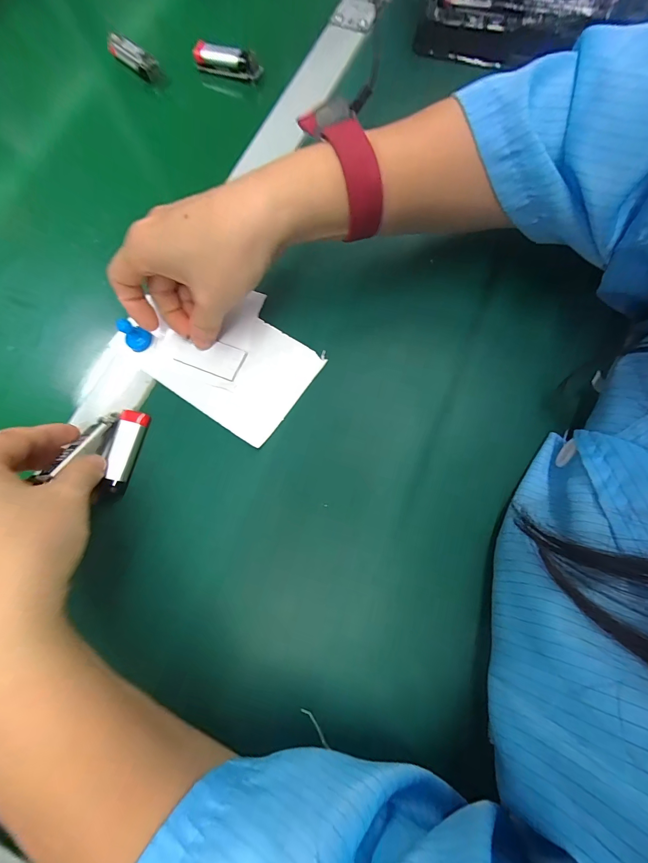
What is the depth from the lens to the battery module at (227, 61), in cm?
34.0
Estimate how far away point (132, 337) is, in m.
0.246
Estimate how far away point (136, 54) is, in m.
0.338
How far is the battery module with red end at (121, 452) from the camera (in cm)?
23.9
